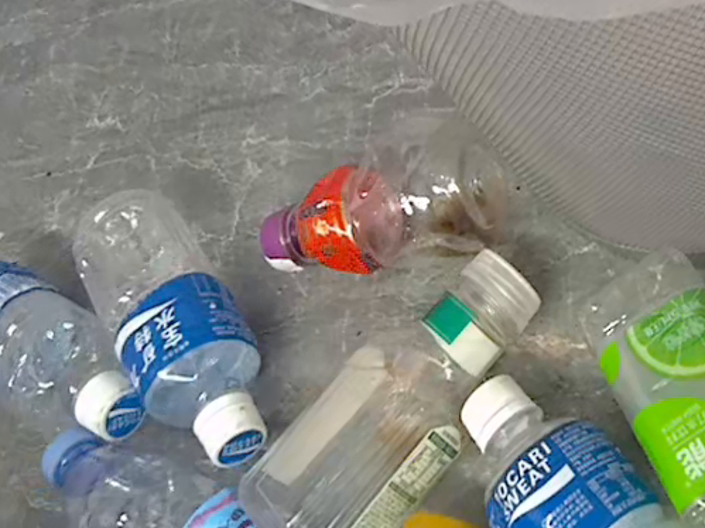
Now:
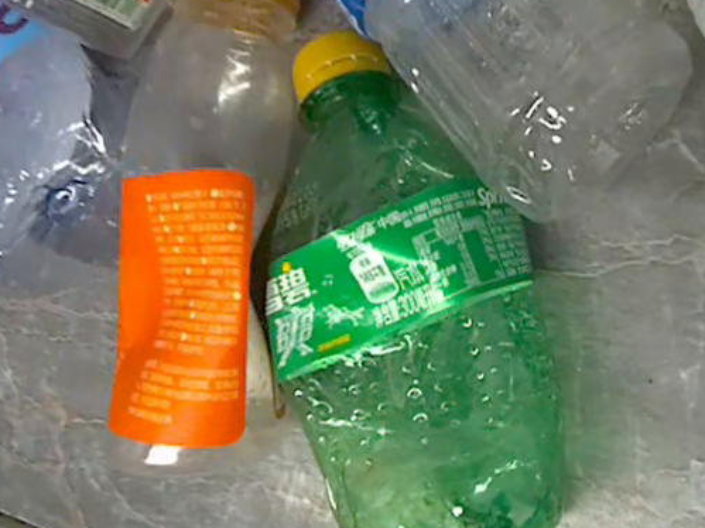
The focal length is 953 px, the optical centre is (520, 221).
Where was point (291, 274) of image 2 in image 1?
out of view
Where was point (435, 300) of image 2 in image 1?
out of view
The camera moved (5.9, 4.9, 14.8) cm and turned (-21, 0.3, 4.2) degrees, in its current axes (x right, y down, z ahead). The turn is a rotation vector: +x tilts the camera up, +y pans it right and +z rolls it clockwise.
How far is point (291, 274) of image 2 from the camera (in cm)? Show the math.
Match in image 1: out of view, so can't triangulate
Depth ~ 27.3 cm
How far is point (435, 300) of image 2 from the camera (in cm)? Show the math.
Match in image 1: out of view, so can't triangulate
Depth ~ 25.9 cm
